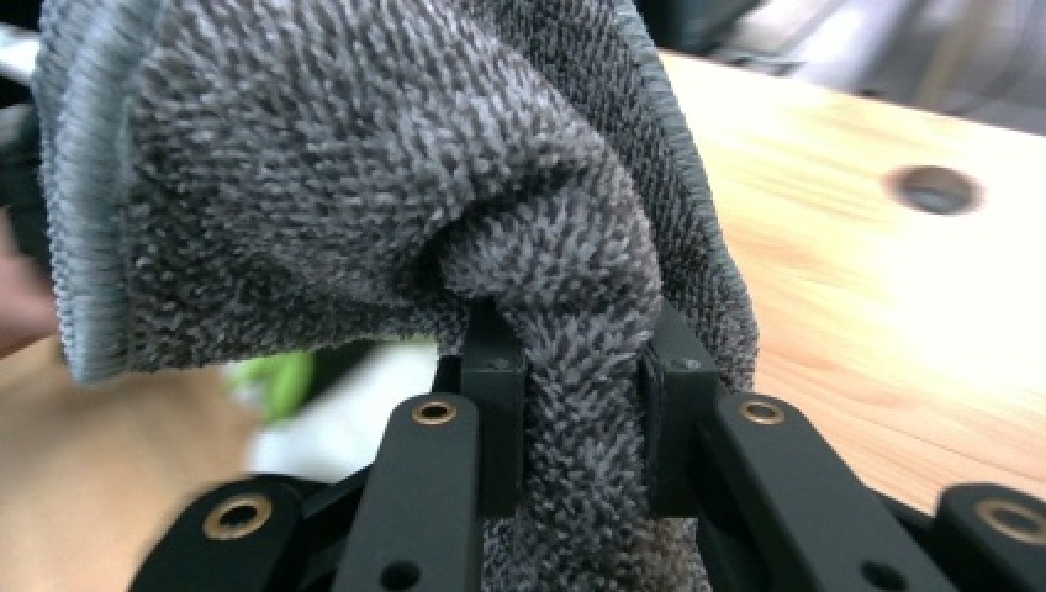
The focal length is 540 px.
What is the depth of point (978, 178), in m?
0.337
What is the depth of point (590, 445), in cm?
8.0
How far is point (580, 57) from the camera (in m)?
0.099
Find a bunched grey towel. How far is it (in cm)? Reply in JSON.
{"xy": [373, 186], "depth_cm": 7.5}
